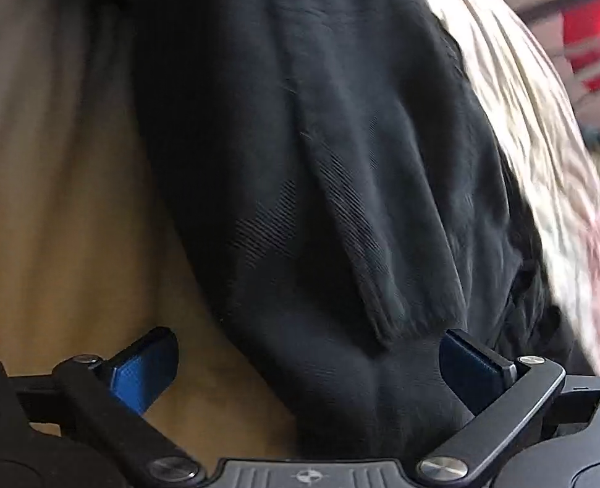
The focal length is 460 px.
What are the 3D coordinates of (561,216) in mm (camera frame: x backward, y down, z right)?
(-555, -35, 356)

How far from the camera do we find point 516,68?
1.759 ft

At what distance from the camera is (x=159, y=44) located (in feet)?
0.432

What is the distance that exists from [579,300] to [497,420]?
22.71 inches

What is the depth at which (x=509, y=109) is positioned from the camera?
1.590 ft

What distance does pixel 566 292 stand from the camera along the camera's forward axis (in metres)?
0.509

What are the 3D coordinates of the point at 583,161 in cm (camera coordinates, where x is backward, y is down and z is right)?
(-63.5, -12.9, 45.8)

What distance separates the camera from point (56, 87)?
0.153 m

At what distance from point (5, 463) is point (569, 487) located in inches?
3.32

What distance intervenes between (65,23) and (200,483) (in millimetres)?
180

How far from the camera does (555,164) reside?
22.55 inches

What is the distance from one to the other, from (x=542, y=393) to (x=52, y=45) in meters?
0.199

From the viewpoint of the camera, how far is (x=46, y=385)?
8.7 cm

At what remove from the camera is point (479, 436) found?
0.229ft

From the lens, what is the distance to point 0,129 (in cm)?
13.8

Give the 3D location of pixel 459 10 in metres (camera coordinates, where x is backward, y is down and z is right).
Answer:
(-0.470, -0.274, 0.187)

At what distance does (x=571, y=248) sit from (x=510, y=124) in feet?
0.692
